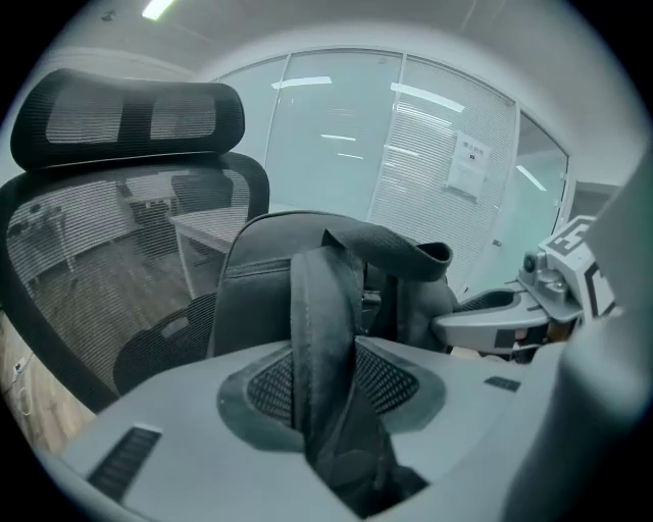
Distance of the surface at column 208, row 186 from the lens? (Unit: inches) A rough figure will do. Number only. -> 8
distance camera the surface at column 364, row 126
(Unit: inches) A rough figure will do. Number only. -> 37
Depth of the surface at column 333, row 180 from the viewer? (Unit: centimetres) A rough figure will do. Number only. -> 118
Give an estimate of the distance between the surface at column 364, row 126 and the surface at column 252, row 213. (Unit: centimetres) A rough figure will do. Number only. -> 122
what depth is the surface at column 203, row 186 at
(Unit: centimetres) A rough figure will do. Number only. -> 20
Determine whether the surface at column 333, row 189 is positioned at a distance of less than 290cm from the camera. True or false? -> True.
